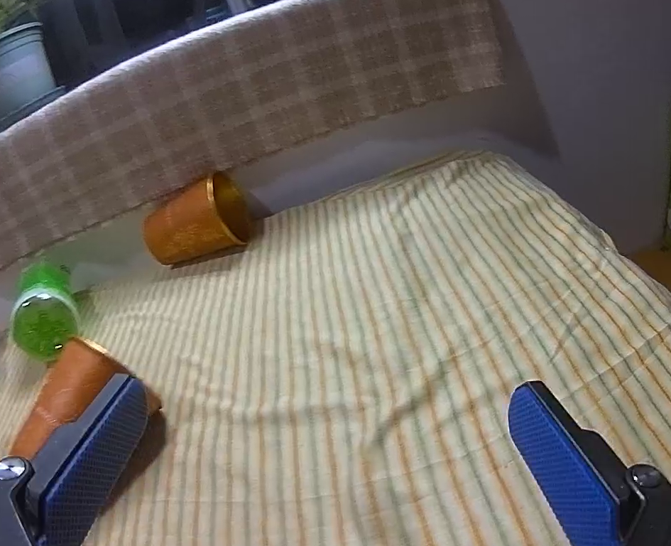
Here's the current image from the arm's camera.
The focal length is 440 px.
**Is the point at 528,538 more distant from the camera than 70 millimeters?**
Yes

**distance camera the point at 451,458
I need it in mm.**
Looking through the camera, the point at 451,458 is about 181 millimeters away.

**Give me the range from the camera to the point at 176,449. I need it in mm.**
The scene depth at the point at 176,449 is 227 millimeters.

